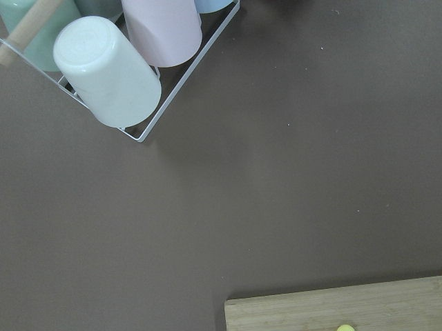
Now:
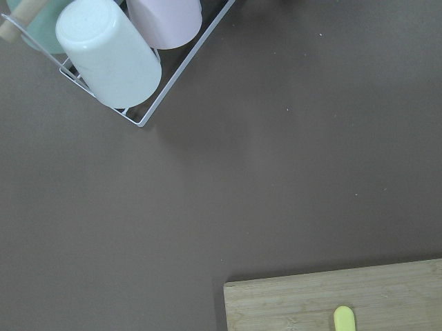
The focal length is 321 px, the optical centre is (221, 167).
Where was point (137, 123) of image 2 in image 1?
[137, 138]
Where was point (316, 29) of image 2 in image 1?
[317, 42]
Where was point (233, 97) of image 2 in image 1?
[233, 112]
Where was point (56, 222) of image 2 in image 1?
[55, 239]
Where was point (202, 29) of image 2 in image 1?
[202, 44]
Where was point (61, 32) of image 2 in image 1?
[58, 55]
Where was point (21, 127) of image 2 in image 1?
[18, 143]
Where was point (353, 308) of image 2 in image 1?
[355, 326]
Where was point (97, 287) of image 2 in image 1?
[97, 305]
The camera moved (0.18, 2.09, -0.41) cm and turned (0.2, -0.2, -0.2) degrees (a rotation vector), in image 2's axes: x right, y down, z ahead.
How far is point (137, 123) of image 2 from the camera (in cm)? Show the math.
Match in image 1: (137, 138)
Lens distortion: small
Without the rotation = (137, 138) rotated by (-0.2, 0.2, 0.2) degrees = (138, 139)
Disparity in y = 139 - 123 = 16 px
Pixels from centre = 139 - 167 = -28 px
Depth = (focal length × move down - pixels from centre × move ahead) / disparity = (321 × 2.09 - (-28) × (-0.41)) / 16 = (670.89 - 11.48) / 16 = 659.41 / 16 = 41.2 cm
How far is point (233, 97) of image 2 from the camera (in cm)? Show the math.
Match in image 1: (233, 112)
Lens distortion: small
Without the rotation = (233, 112) rotated by (-0.2, 0.2, 0.2) degrees = (234, 113)
Disparity in y = 113 - 97 = 16 px
Pixels from centre = 113 - 167 = -54 px
Depth = (focal length × move down - pixels from centre × move ahead) / disparity = (321 × 2.09 - (-54) × (-0.41)) / 16 = (670.89 - 22.14) / 16 = 648.75 / 16 = 40.5 cm
